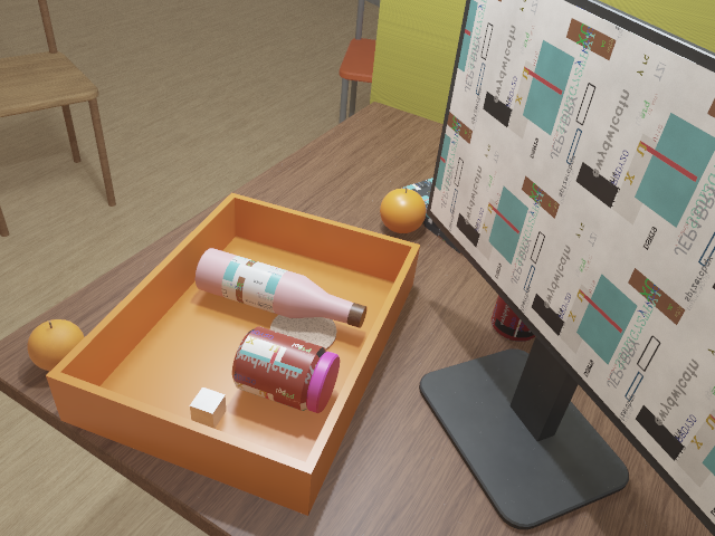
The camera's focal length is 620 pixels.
Q1. What is the distance between the camera and the jar @ (285,370)?
A1. roughly 69.0 cm

Q2. Give me the depth of the block @ (208,408).
A2. roughly 68.9 cm

Q3. Please verify whether the lens is less than 50 cm from the spot at pixel (426,168).
A3. no

Q4. How far away does the spot at pixel (346,373) sit from the point where this was shot?
A4. roughly 78.3 cm

Q5. Tell me the distance from the camera to the monitor @ (581,252).
A5. roughly 57.7 cm

Q6. What's the range from the camera to the bottle @ (272,289)?
A6. roughly 81.3 cm

Q7. Say whether the spot at pixel (646,12) sits closer to the lens than the spot at pixel (649,74) does.
A7. no

Q8. Estimate depth: the spot at pixel (461,273).
A8. roughly 96.8 cm

